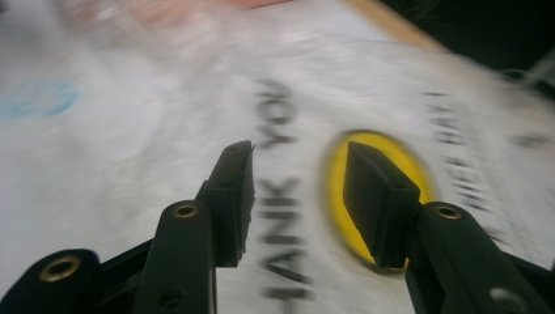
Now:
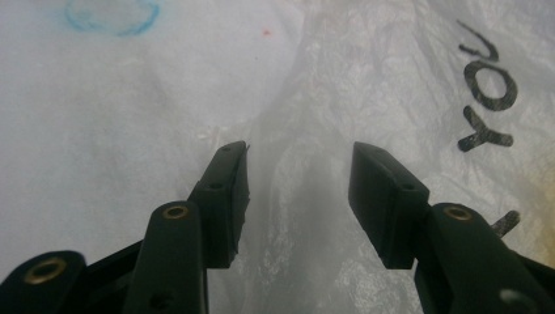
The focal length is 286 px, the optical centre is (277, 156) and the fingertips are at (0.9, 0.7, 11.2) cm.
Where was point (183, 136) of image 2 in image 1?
[94, 172]
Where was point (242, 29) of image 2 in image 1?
[131, 101]
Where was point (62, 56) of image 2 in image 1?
[7, 131]
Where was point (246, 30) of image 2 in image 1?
[134, 102]
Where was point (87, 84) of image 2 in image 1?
[25, 146]
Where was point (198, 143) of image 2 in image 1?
[104, 174]
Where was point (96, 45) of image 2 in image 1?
[31, 122]
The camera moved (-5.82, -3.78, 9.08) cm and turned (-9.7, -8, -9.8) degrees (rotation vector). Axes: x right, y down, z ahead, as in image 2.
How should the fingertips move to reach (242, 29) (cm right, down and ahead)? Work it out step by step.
Same point in image 1: (131, 101)
Lens distortion: small
With the camera's turn undone = (131, 101) rotated by (9.7, 8, 9.8) degrees = (187, 32)
Parallax in x = 187 − 242 = -55 px
Pixels from centre = 187 − 277 = -90 px
Depth = (focal length × move right − pixels from centre × move ahead) / parallax = (286 × (-5.82) − (-90) × 9.08) / (-55) = (-1664.52 − (-817.2)) / (-55) = -847.32 / (-55) = 15.4 cm
Right of the camera = (x − centre x) × depth / focal length = (242 − 277) × 15.4 / 286 = -1.9 cm
Down from the camera = (y − centre y) × depth / focal length = (29 − 156) × 15.4 / 286 = -6.8 cm
Offset = (right, down, depth) − fingertips = (-1.9, -6.8, 15.4) − (0.9, 0.7, 11.2) = (-2.8, -7.5, 4.2) cm
Between the fingers? no
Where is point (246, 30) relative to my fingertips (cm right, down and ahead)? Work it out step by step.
Same point in image 1: (134, 102)
Lens distortion: small
With the camera's turn undone = (134, 102) rotated by (9.7, 8, 9.8) degrees = (190, 34)
Parallax in x = 190 − 246 = -56 px
Pixels from centre = 190 − 277 = -87 px
Depth = (focal length × move right − pixels from centre × move ahead) / parallax = (286 × (-5.82) − (-87) × 9.08) / (-56) = (-1664.52 − (-789.96)) / (-56) = -874.56 / (-56) = 15.6 cm
Right of the camera = (x − centre x) × depth / focal length = (246 − 277) × 15.6 / 286 = -1.7 cm
Down from the camera = (y − centre y) × depth / focal length = (30 − 156) × 15.6 / 286 = -6.9 cm
Offset = (right, down, depth) − fingertips = (-1.7, -6.9, 15.6) − (0.9, 0.7, 11.2) = (-2.6, -7.6, 4.4) cm
Between the fingers? no
